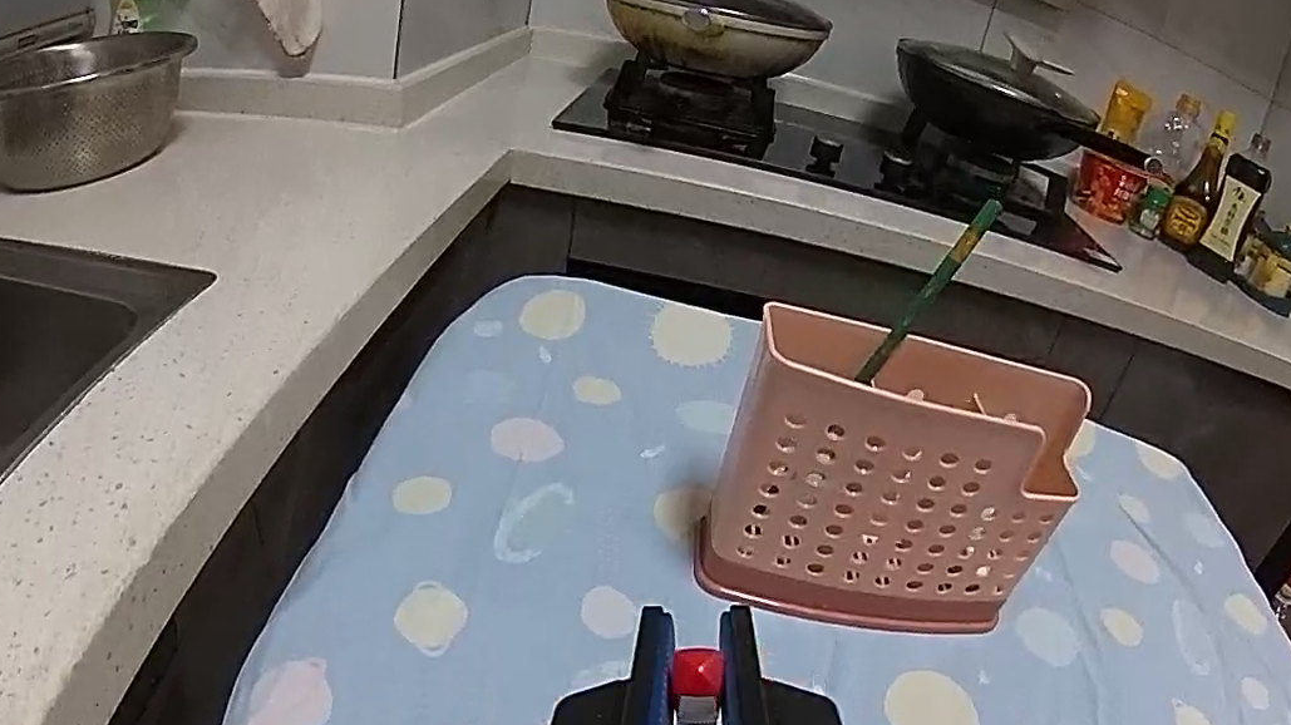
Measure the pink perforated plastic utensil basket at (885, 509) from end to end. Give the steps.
Real size: about 16.1 cm
Opposite edges: (860, 626), (933, 341)
Apparent size = sqrt((933 - 860)^2 + (626 - 341)^2) = 294 px
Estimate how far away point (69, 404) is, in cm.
31.5
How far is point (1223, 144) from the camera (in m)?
1.057
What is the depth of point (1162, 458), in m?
0.637
